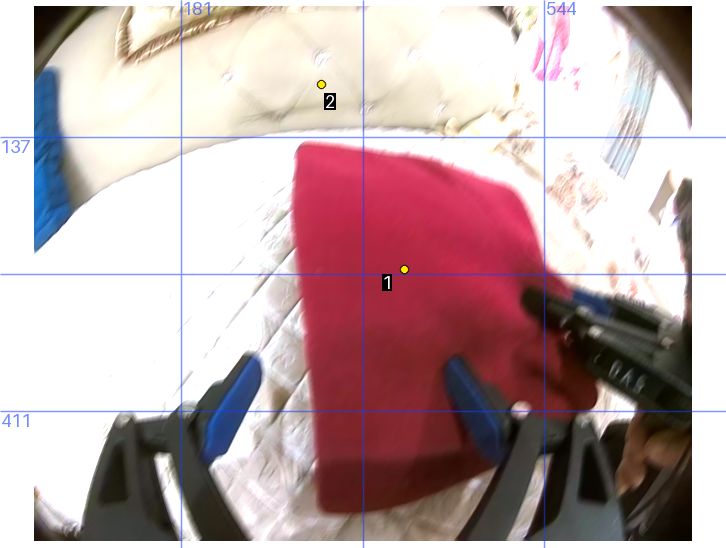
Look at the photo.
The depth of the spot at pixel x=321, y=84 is 31.0 centimeters.
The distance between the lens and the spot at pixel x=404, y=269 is 13.3 centimeters.
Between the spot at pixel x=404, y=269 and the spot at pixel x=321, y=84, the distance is 37.4 centimeters.
